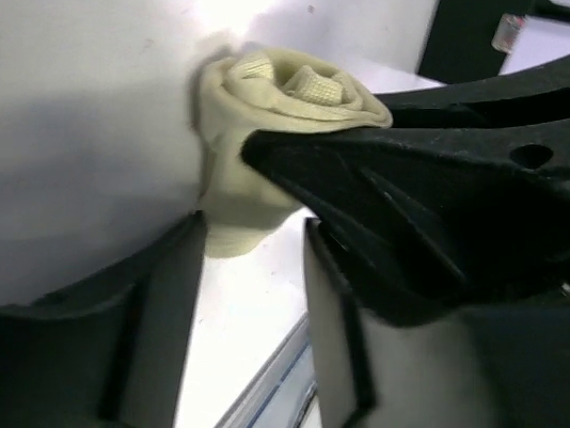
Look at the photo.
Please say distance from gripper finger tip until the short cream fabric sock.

about 4.9 cm

